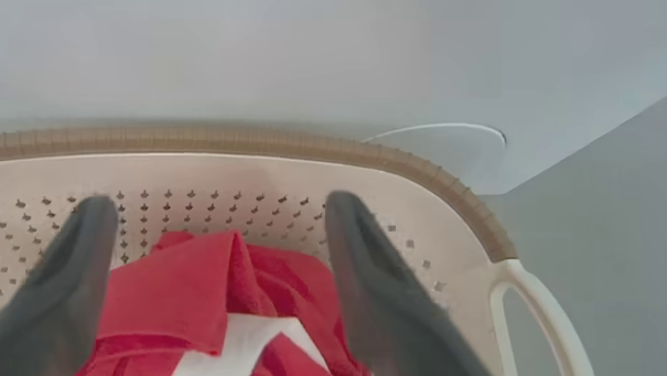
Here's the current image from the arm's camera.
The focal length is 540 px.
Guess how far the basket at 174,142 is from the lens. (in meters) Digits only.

0.269

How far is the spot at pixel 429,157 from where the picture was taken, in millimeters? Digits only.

358

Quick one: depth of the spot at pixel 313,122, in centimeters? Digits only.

29.8

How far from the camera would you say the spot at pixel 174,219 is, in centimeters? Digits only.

30.4

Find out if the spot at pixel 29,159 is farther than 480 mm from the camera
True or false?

False

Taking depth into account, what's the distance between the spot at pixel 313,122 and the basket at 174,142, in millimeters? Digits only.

77

